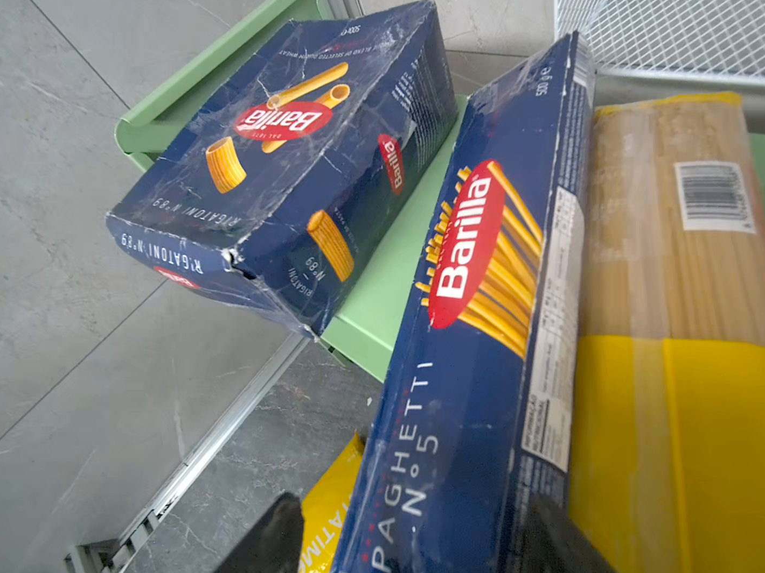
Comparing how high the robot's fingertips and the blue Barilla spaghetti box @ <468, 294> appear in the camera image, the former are lower.
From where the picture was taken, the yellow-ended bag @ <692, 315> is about 12.9 centimetres away.
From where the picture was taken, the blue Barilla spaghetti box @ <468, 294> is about 13.9 centimetres away.
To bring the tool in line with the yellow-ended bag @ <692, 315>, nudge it right.
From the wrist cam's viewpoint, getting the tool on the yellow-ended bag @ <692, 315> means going up.
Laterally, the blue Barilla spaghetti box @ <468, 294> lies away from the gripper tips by 1.8 centimetres to the right.
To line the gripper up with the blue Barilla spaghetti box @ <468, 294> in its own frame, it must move 2.9 centimetres up.
